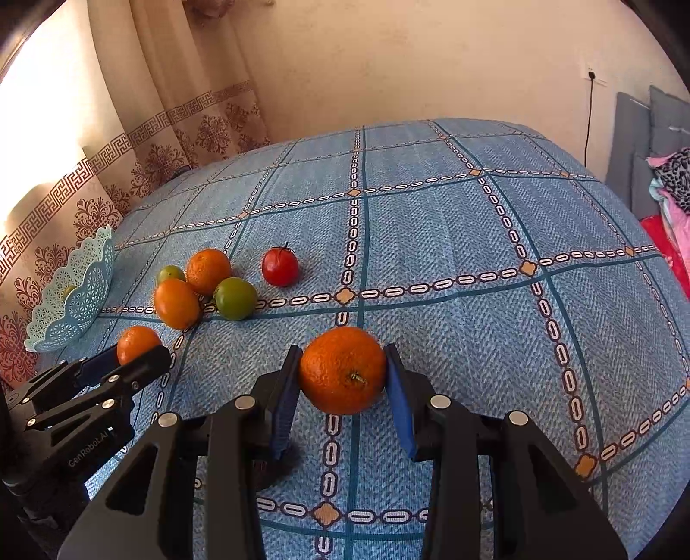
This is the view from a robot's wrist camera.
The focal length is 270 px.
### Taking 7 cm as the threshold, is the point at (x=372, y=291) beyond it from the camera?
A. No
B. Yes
B.

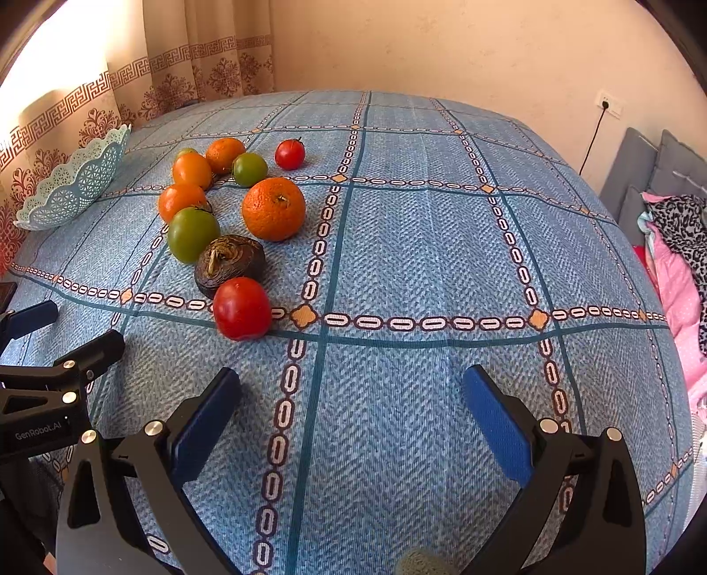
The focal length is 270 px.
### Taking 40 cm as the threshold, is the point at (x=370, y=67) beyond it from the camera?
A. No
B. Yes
B.

